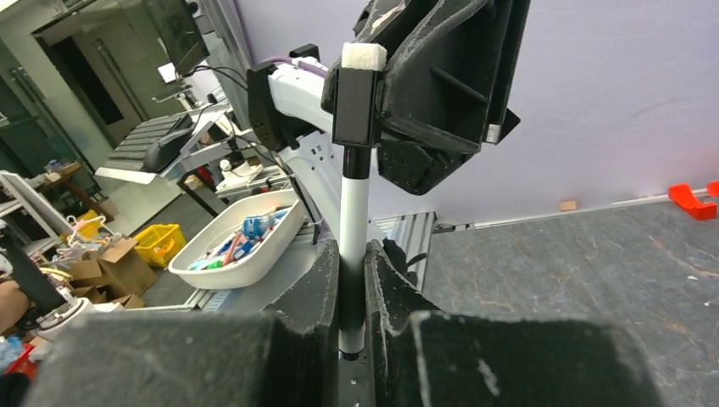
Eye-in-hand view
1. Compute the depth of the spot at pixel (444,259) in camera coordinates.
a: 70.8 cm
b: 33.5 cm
a: 70.8 cm
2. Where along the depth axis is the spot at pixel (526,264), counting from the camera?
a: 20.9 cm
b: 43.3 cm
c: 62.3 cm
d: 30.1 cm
c: 62.3 cm
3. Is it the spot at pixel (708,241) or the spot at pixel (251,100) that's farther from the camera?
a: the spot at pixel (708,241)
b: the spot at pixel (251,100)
a: the spot at pixel (708,241)
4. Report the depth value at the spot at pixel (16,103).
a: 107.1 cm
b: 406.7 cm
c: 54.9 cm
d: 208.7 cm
b: 406.7 cm
